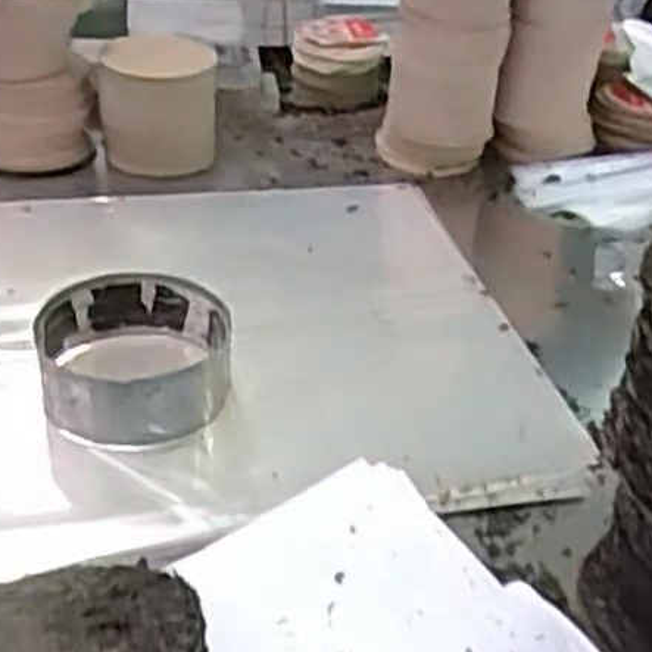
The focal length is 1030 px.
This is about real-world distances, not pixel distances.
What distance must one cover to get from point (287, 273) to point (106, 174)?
1.314ft

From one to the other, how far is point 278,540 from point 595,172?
836 millimetres

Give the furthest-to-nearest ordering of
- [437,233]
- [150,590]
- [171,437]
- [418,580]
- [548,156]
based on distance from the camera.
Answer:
[548,156]
[437,233]
[171,437]
[418,580]
[150,590]

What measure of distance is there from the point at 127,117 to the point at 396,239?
0.397 m

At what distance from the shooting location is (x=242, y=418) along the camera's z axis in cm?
101.1

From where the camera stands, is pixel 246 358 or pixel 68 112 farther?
pixel 68 112

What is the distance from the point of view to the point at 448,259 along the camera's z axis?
1258 mm

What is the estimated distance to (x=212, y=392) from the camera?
986mm

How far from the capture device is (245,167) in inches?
59.49

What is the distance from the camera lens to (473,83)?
1.477 m

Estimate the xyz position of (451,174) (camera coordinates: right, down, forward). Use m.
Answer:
(0.182, -0.221, 1.497)

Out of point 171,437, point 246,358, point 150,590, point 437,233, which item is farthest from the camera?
point 437,233

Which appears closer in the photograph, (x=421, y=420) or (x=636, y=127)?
(x=421, y=420)

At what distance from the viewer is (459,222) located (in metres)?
1.470

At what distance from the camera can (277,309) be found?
1.149m

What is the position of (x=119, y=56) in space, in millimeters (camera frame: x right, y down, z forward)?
(-265, -347, 1358)

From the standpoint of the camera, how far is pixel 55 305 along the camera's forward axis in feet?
3.205

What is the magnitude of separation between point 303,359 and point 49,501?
0.297 m

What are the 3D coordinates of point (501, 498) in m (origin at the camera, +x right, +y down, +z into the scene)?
(0.163, 0.161, 0.953)

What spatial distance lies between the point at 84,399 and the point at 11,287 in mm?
276

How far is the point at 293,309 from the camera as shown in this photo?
1.148 meters

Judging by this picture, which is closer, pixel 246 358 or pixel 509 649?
pixel 509 649

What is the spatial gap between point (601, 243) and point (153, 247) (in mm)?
582
